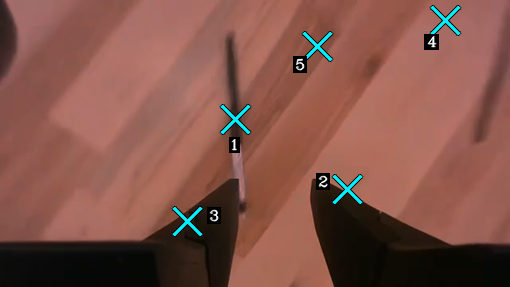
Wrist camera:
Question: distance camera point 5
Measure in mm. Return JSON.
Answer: {"result_mm": 203}

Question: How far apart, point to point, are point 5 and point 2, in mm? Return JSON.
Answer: {"result_mm": 118}

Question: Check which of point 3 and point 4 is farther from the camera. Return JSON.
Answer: {"result": "point 4"}

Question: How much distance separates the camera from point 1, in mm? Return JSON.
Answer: {"result_mm": 195}

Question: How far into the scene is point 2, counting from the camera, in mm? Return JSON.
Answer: {"result_mm": 211}

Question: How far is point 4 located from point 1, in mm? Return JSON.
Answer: {"result_mm": 200}

